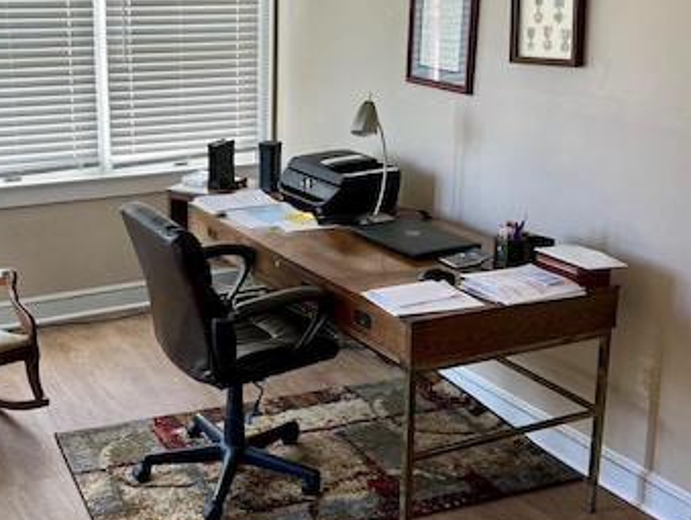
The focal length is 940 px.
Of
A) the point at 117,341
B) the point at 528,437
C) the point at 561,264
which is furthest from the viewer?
the point at 117,341

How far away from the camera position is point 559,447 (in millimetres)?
3344

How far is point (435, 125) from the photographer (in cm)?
370

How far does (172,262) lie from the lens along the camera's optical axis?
2.60 m

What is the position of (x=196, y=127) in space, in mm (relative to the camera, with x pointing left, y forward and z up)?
(740, 4592, 659)

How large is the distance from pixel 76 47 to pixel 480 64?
187 cm

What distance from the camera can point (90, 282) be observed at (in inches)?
175

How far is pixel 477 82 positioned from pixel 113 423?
1.83 m

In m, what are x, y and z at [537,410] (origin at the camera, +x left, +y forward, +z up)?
(-0.66, 3.46, -0.52)

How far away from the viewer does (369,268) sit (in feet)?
9.65

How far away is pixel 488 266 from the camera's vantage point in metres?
2.97

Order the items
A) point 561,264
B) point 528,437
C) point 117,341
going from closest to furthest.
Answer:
point 561,264, point 528,437, point 117,341

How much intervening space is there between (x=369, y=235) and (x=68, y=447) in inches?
50.5

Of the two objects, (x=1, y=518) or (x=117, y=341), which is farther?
(x=117, y=341)

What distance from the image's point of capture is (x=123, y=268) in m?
4.51

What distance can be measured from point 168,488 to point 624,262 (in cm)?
159

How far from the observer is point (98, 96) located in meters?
4.26

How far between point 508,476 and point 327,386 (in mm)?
885

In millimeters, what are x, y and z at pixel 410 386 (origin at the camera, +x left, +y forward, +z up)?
(-168, 2568, -333)

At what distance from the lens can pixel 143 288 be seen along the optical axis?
457 cm

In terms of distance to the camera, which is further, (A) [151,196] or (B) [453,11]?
(A) [151,196]

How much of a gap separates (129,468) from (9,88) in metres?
1.88

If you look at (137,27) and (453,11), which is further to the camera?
(137,27)
